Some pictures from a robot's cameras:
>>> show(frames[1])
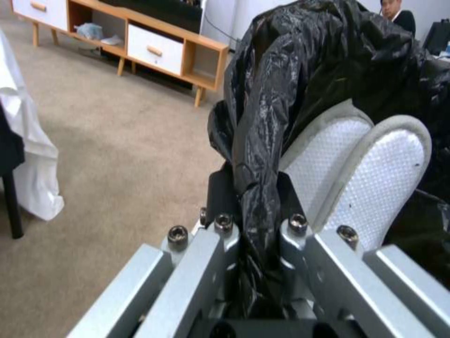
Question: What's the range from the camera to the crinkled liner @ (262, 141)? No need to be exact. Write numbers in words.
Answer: ten centimetres

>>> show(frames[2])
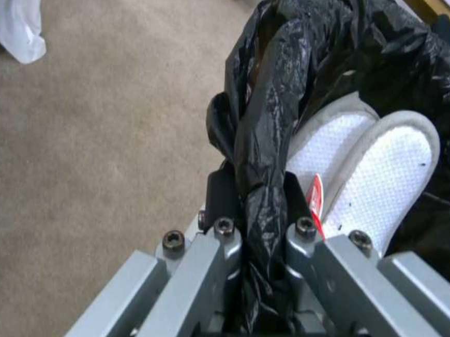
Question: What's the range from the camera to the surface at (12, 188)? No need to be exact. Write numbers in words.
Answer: fifty-one centimetres

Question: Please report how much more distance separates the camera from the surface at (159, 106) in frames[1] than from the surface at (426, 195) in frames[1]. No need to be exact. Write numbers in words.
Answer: one hundred forty-nine centimetres

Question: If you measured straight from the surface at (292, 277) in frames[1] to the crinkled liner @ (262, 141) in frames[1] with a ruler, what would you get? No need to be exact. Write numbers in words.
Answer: four centimetres

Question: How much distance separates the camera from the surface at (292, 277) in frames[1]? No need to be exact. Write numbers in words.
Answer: nine centimetres

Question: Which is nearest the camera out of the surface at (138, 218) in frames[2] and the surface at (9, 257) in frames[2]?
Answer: the surface at (9, 257) in frames[2]

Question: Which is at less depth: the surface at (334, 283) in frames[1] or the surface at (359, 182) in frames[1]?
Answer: the surface at (334, 283) in frames[1]

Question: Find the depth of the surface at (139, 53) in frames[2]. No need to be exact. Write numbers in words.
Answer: ninety-one centimetres

